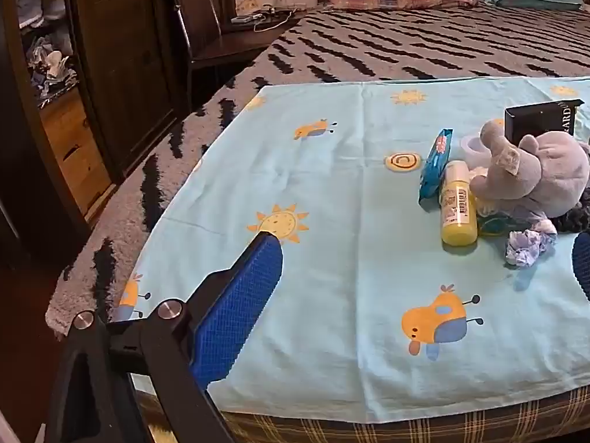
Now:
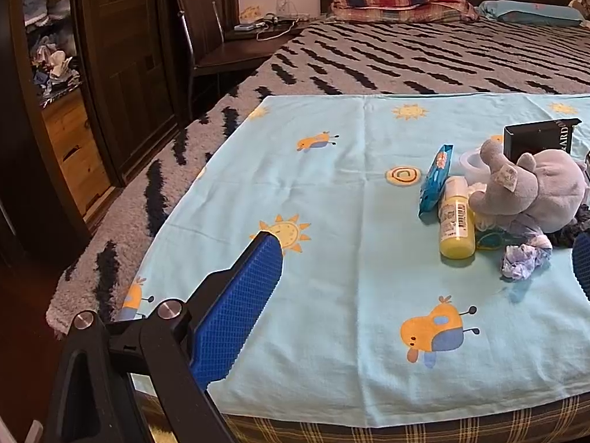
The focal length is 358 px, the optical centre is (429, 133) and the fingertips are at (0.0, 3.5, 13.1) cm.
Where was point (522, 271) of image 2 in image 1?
[526, 258]
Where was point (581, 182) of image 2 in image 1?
[585, 165]
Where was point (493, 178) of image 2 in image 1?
[494, 161]
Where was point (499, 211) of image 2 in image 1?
[502, 195]
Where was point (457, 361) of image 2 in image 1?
[461, 352]
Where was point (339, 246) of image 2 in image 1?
[338, 235]
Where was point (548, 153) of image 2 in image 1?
[551, 135]
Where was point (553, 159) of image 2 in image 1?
[556, 141]
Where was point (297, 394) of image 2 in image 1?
[296, 390]
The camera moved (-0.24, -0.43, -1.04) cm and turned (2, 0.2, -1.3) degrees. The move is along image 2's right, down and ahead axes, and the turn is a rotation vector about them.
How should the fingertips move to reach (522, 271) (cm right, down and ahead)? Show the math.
Match in image 1: (526, 258)
Lens distortion: too large to triangulate
Depth by eye ≈ 27.9 cm
Right of the camera ≈ 7.9 cm
Down from the camera ≈ 11.7 cm
From the fingertips = (right, down, depth) − fingertips = (7.9, 11.7, 27.9) − (0.0, 3.5, 13.1) = (7.9, 8.2, 14.8) cm
Would the fingertips close on that exact spot? no
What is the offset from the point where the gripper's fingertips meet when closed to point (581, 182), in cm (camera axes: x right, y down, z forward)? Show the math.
Match in image 1: (585, 165)
Lens distortion: small
Without the rotation = (585, 165) rotated by (-2, -0.2, 1.3) degrees = (583, 181)
Disparity in x = 583 − 581 = 2 px, too small to triangulate
Depth by eye ≈ 31.3 cm
Right of the camera ≈ 14.2 cm
Down from the camera ≈ 4.7 cm
From the fingertips = (right, down, depth) − fingertips = (14.2, 4.7, 31.3) − (0.0, 3.5, 13.1) = (14.2, 1.2, 18.2) cm
Would the fingertips close on that exact spot? no
